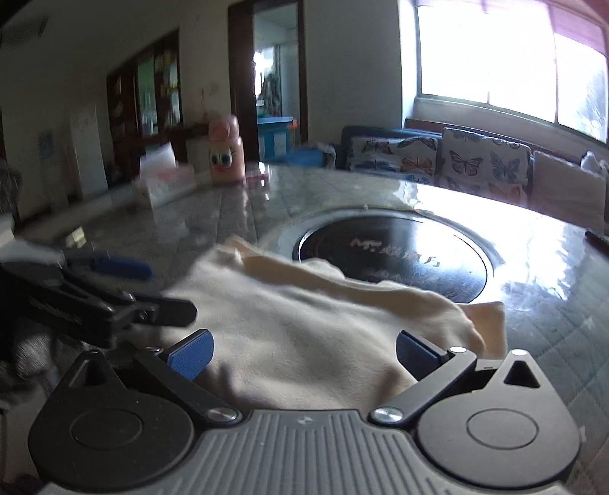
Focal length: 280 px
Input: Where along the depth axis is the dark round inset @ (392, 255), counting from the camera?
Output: 28cm
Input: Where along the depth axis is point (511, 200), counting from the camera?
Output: 133cm
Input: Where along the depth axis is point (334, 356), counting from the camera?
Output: 14cm
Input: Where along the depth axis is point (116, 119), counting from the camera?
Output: 336cm
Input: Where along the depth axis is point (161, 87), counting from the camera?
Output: 280cm
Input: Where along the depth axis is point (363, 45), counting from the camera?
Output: 158cm
